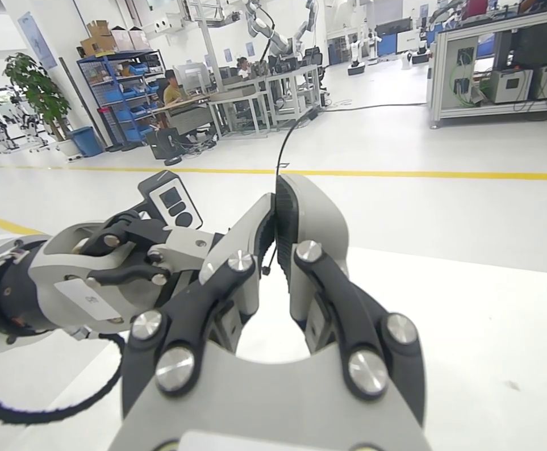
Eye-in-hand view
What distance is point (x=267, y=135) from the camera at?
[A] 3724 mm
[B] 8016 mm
[A] 3724 mm
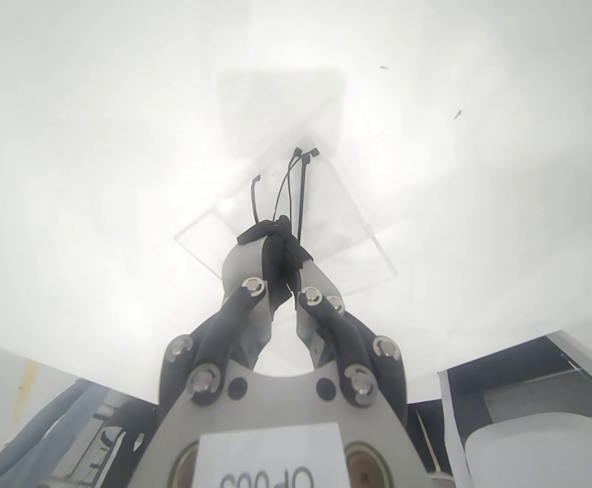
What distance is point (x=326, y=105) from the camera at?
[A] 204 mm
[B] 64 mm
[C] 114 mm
[C] 114 mm
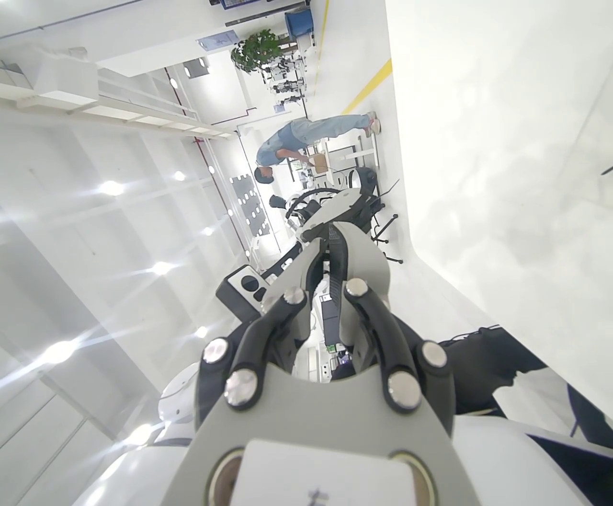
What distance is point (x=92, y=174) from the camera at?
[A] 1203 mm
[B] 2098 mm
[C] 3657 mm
[C] 3657 mm
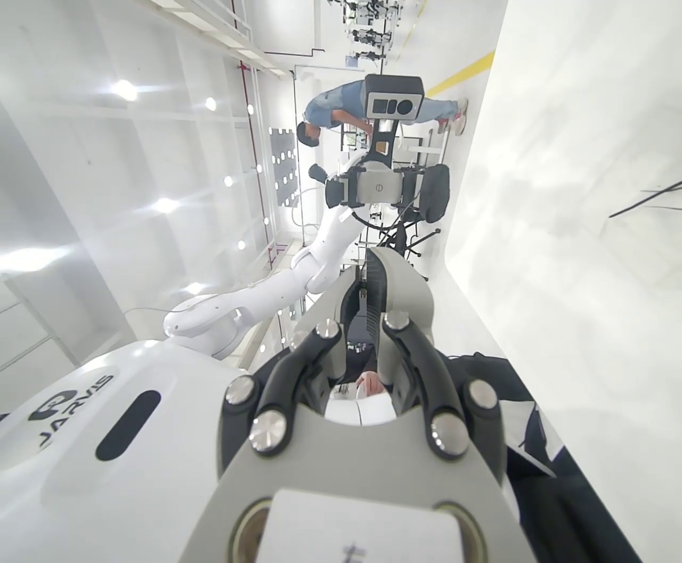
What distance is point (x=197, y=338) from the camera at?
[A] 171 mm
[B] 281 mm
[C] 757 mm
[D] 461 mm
[D] 461 mm
